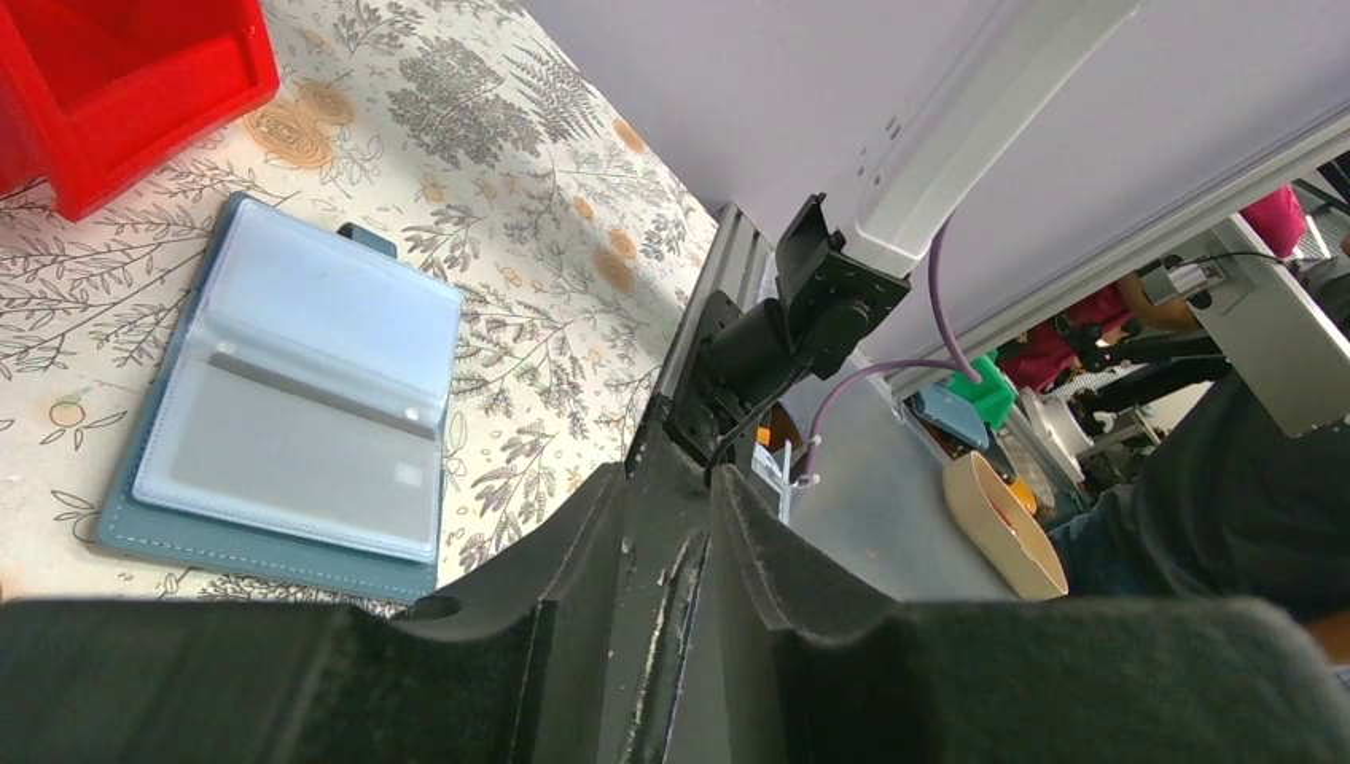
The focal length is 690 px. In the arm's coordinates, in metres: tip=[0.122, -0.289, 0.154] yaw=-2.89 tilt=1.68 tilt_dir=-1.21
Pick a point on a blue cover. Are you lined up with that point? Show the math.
Blue cover: at (142, 529)
Spot straight below the gripper: (353, 688)
Error right in the picture ≈ -0.075 m
Error up in the picture ≈ 0.017 m
Picture right, in the arm's axes = (cos(yaw), sin(yaw)) = (cos(-2.89), sin(-2.89)) = (-0.969, -0.249)
Picture up, in the arm's axes = (-sin(yaw), cos(yaw)) = (0.249, -0.969)
Move = error right · picture right + error up · picture up = -0.075 · (-0.969, -0.249) + 0.017 · (0.249, -0.969) = (0.077, 0.002) m
Goal = tip + move = (0.122, -0.289) + (0.077, 0.002) = (0.199, -0.287) m
Length of the move = √(0.077² + 0.002²) = 0.077 m
Lined up (within 0.02 m)? 0.077 ≥ 0.02, so no
